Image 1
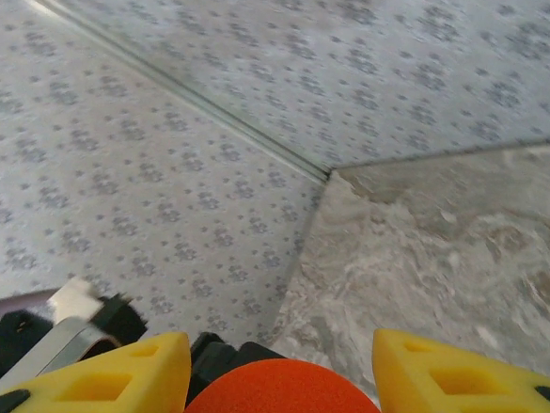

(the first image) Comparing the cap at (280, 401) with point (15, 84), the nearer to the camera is the cap at (280, 401).
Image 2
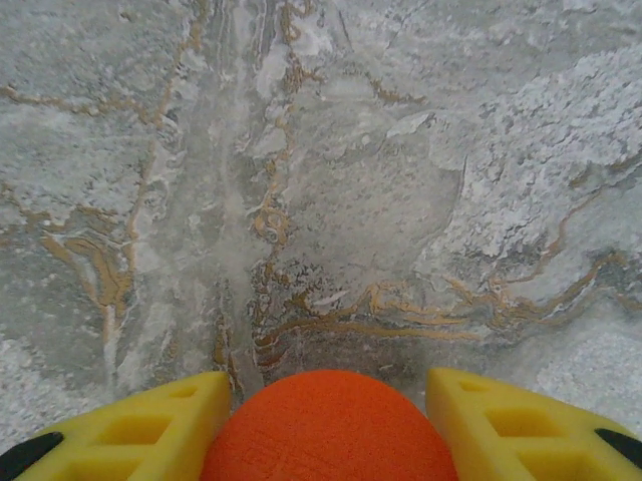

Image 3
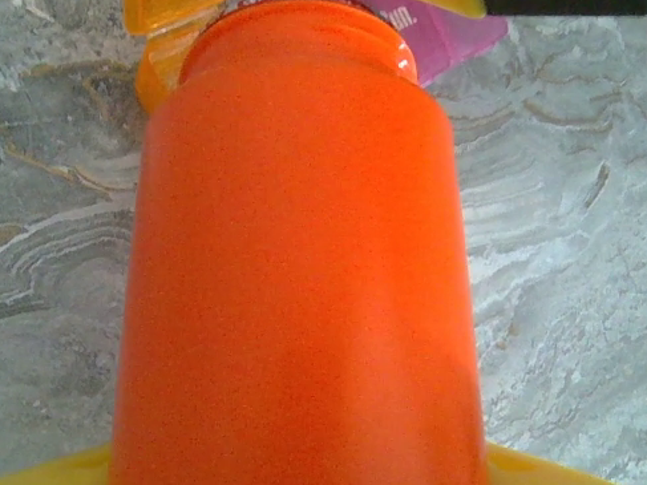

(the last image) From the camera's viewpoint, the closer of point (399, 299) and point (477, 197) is point (399, 299).
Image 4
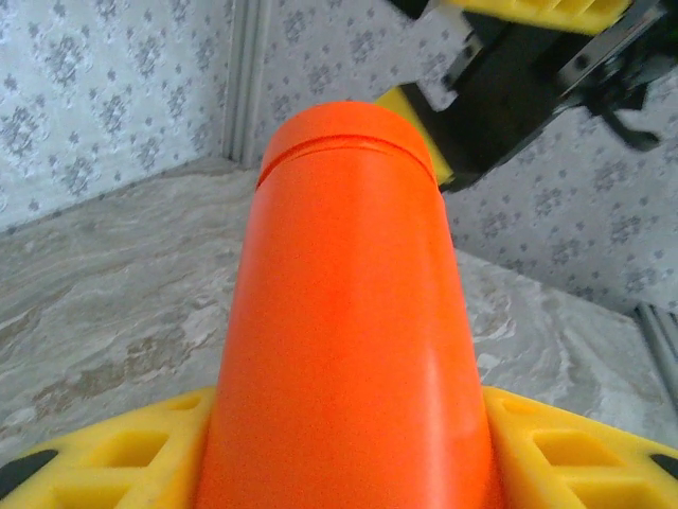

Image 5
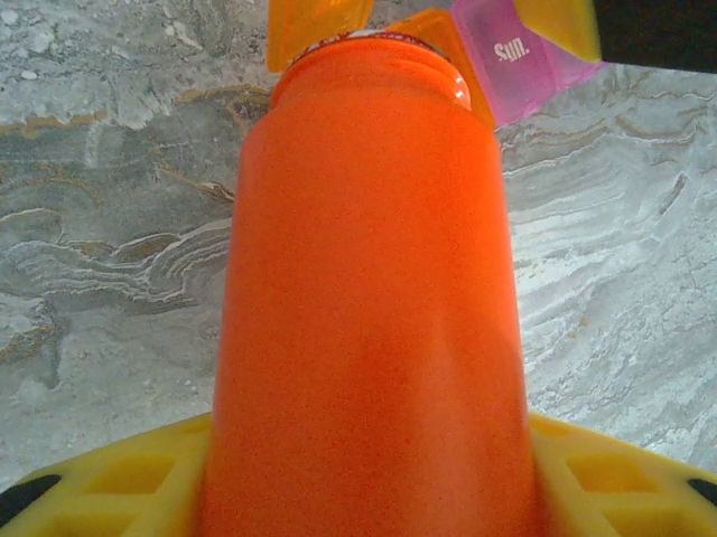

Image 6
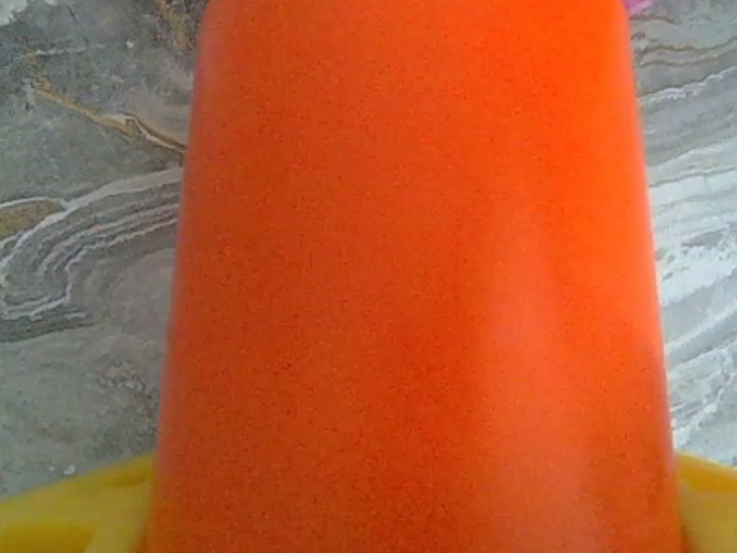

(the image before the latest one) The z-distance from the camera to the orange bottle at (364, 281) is 58 mm.
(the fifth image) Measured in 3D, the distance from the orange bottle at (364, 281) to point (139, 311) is 88 mm.
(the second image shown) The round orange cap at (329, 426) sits 79 mm from the camera.
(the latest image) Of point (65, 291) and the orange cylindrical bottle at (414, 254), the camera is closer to the orange cylindrical bottle at (414, 254).
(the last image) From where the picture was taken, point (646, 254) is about 70 mm away.
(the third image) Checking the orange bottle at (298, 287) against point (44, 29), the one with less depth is the orange bottle at (298, 287).
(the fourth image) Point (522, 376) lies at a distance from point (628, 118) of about 385 mm.
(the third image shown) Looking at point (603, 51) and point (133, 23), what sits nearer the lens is point (133, 23).
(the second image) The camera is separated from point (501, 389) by 78 mm.
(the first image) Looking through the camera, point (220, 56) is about 603 mm away.
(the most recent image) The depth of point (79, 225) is 119 mm.
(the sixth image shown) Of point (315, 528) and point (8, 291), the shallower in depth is point (315, 528).
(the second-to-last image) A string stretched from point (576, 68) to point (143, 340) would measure 159 mm.
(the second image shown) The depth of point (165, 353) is 112 mm.
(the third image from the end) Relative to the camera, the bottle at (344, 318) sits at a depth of 66 mm.
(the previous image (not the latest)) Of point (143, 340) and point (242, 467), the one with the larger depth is point (143, 340).
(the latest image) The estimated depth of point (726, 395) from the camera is 170 mm.
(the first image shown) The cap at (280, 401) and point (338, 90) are 531 mm apart.
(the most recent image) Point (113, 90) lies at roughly 121 mm from the camera.
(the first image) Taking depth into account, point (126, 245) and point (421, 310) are 535 mm apart.
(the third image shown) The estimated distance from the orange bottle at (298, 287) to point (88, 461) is 43 mm.
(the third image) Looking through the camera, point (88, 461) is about 71 mm away.
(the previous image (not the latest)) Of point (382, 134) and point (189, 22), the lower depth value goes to point (382, 134).
